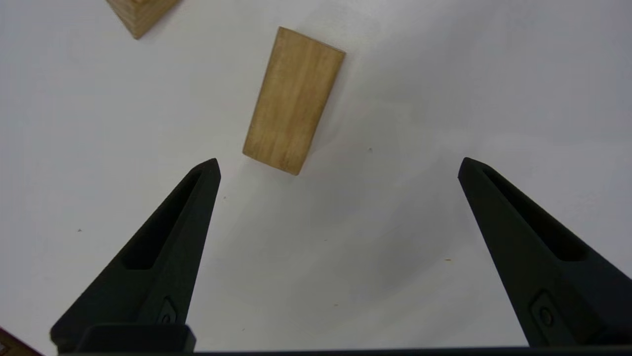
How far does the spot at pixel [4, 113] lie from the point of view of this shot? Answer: Roughly 19.6 centimeters from the viewpoint.
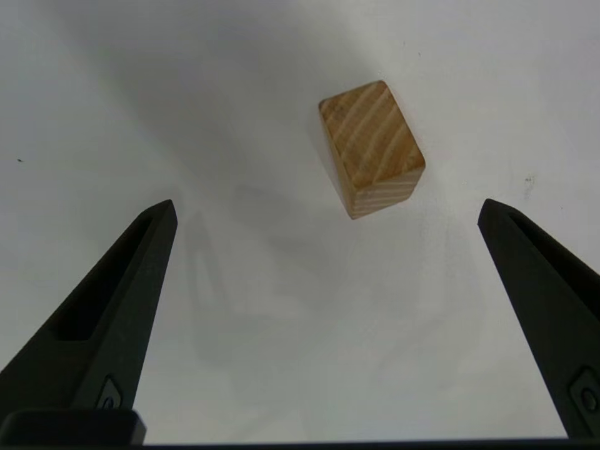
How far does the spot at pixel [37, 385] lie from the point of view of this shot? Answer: Roughly 6.5 centimeters from the viewpoint.
